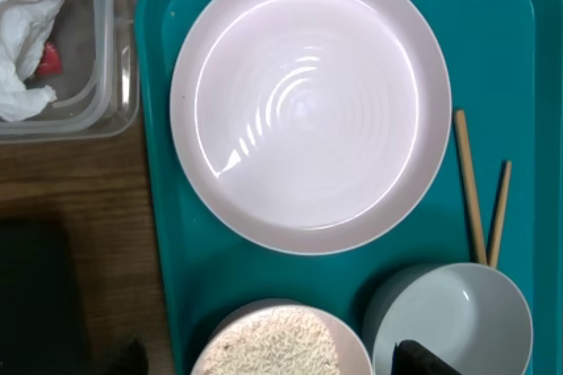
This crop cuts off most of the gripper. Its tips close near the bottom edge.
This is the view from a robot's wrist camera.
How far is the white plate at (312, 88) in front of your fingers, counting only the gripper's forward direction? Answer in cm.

22.1 centimeters.

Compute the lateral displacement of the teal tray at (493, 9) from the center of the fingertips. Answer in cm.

16.4 centimeters right.

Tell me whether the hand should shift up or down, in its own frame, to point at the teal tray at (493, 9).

Up.

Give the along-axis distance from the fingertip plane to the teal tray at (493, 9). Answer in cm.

27.3 centimeters.

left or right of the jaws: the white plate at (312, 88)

Right.

